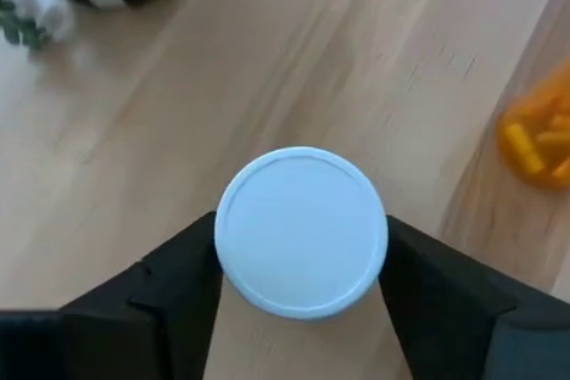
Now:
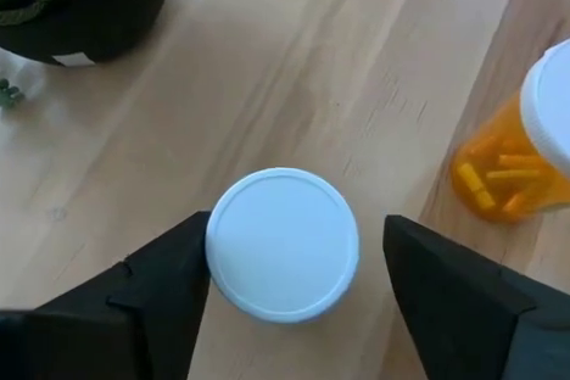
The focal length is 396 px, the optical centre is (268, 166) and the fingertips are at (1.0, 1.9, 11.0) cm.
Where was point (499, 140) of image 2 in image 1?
[554, 102]
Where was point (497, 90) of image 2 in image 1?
[553, 50]
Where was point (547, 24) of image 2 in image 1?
out of view
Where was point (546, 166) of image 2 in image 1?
out of view
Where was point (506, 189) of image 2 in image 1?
[557, 152]
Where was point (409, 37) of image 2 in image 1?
out of view
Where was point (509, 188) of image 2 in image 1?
[562, 151]
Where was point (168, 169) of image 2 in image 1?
[198, 120]
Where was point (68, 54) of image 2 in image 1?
out of view
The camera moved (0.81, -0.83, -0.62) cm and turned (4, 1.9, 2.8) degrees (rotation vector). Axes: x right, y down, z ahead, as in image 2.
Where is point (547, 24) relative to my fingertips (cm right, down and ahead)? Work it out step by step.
Match in image 1: out of view, so can't triangulate
Estimated depth ≈ 18.1 cm
Right of the camera ≈ 13.0 cm
Down from the camera ≈ -6.6 cm
Offset = (right, down, depth) − fingertips = (13.0, -6.6, 18.1) − (1.0, 1.9, 11.0) = (12.0, -8.5, 7.1) cm
Between the fingers? no
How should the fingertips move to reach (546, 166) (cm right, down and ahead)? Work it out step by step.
Match in image 1: out of view, so can't triangulate
Estimated depth ≈ 10.4 cm
Right of the camera = (x − centre x) × depth ÷ focal length = (546 − 268) × 10.4 ÷ 396 = 7.3 cm
Down from the camera = (y − centre y) × depth ÷ focal length = (166 − 166) × 10.4 ÷ 396 = 0.0 cm
Offset = (right, down, depth) − fingertips = (7.3, 0.0, 10.4) − (1.0, 1.9, 11.0) = (6.3, -1.9, -0.6) cm
Between the fingers? no
